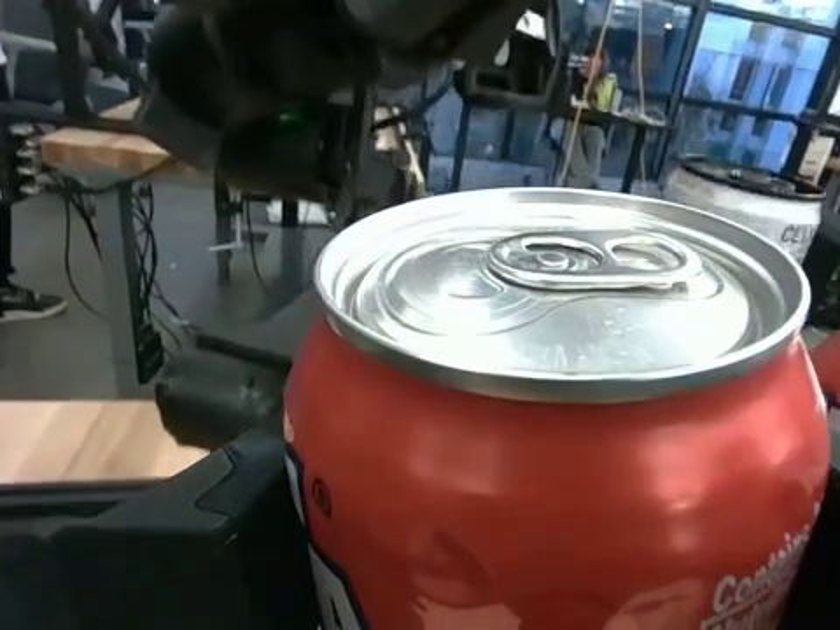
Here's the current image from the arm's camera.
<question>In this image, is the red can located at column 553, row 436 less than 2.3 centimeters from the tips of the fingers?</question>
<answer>no</answer>
